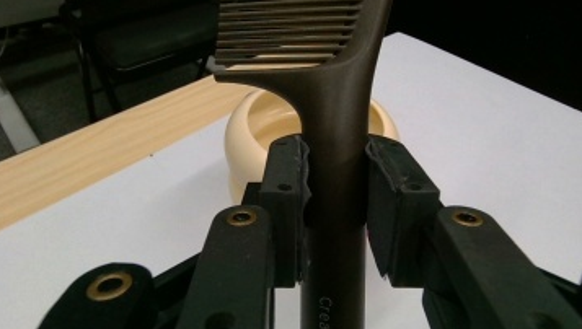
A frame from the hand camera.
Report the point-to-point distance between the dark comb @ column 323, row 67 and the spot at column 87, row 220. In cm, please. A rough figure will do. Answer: 24 centimetres
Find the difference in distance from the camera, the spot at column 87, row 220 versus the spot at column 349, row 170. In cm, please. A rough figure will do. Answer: 16 centimetres
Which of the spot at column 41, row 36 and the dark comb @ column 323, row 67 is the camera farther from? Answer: the spot at column 41, row 36
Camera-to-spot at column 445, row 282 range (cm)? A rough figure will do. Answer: 7 centimetres
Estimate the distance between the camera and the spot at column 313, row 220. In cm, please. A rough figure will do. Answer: 10 centimetres
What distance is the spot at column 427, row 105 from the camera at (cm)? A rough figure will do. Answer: 39 centimetres
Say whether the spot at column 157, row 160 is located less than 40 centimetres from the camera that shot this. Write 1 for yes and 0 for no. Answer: 1
